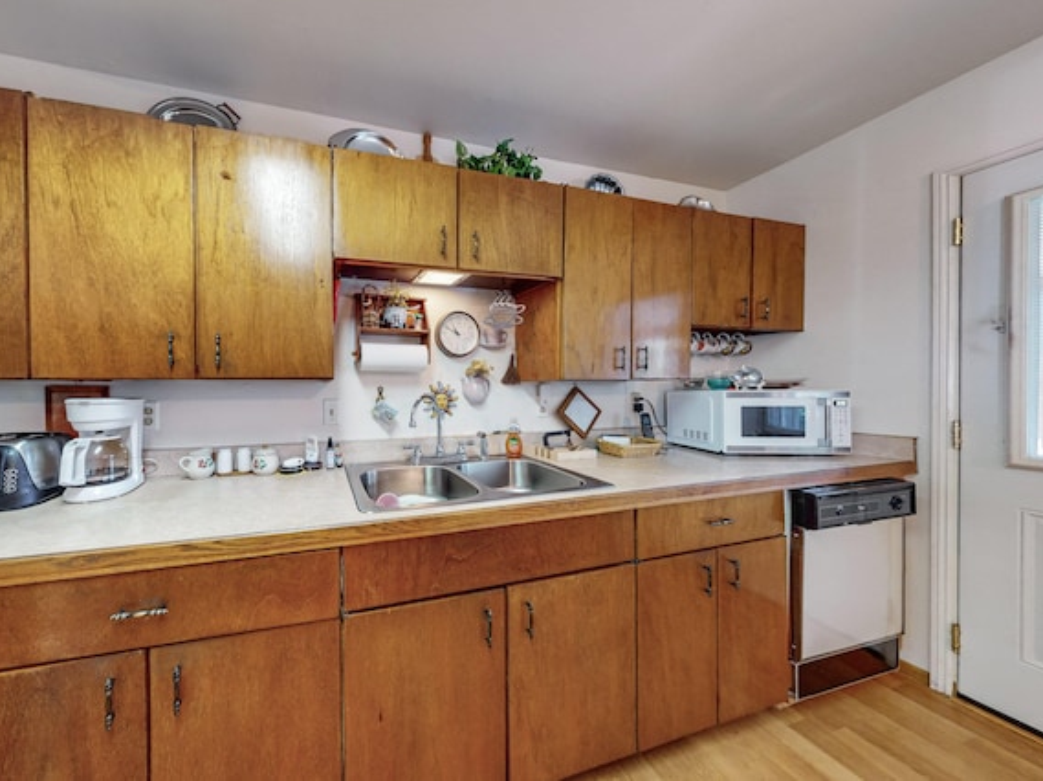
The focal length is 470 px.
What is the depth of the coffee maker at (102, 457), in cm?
139.3
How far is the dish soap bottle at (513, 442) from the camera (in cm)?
216.0
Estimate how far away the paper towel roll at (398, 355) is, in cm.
192.5
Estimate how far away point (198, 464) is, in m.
1.672
